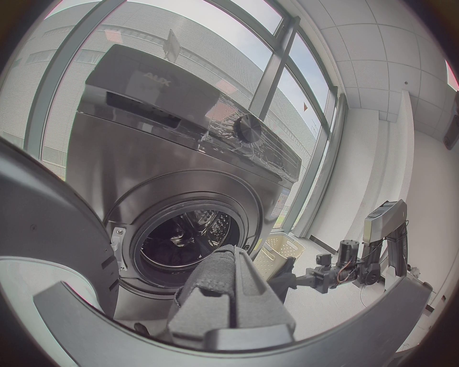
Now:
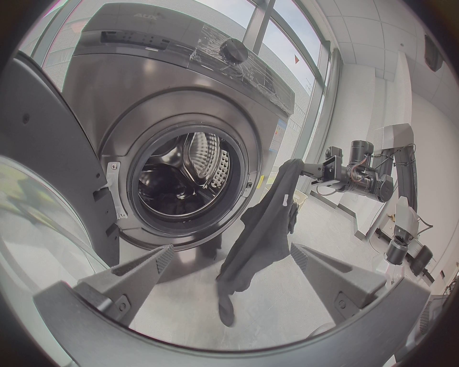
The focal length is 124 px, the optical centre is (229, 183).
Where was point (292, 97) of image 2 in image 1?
[298, 164]
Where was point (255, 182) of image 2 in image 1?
[252, 244]
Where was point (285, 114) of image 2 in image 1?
[290, 182]
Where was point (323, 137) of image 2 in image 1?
[326, 183]
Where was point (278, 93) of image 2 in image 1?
[285, 166]
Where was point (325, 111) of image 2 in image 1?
[328, 157]
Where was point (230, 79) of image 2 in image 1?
[240, 160]
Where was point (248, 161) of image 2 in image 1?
[248, 229]
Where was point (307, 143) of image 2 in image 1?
[310, 188]
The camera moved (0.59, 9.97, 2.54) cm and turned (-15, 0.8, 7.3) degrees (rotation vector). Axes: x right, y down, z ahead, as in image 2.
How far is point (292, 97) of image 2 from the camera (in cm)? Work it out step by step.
In image 1: (298, 164)
Lens distortion: too large to triangulate
Estimated depth: about 34.8 cm
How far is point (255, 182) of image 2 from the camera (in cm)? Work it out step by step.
In image 1: (252, 244)
Lens distortion: too large to triangulate
Estimated depth: about 44.4 cm
